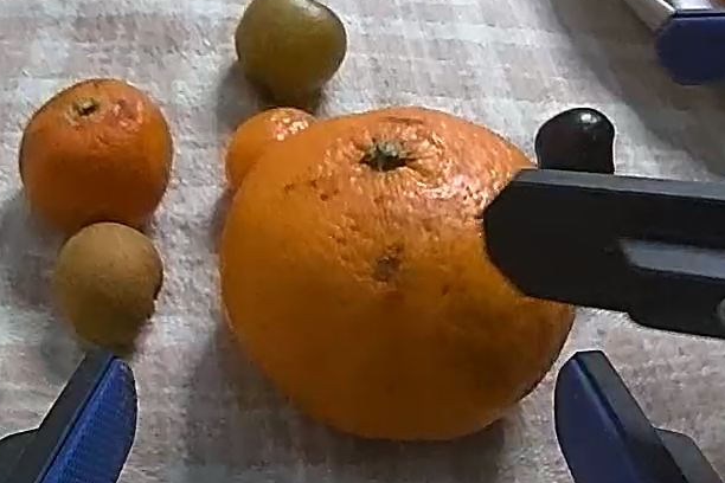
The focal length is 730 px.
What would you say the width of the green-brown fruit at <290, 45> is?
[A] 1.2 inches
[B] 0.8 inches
[A]
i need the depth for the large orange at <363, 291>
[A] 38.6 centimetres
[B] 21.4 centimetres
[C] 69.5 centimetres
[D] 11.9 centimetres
[D]
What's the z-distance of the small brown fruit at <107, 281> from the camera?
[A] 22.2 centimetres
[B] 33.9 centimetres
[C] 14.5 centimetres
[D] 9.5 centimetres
[C]
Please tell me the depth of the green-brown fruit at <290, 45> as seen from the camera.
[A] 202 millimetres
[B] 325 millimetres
[A]
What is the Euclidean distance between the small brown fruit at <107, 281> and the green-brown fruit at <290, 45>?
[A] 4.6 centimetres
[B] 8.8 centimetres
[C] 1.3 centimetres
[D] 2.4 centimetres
[B]
